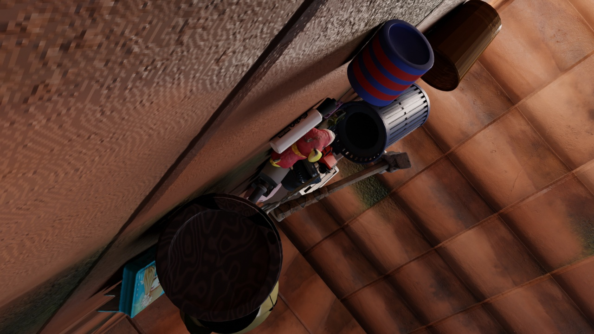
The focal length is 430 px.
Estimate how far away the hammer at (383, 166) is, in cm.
92.9
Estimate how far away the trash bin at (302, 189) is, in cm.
118.4
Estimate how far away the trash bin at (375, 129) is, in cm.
99.4
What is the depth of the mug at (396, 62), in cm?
53.2
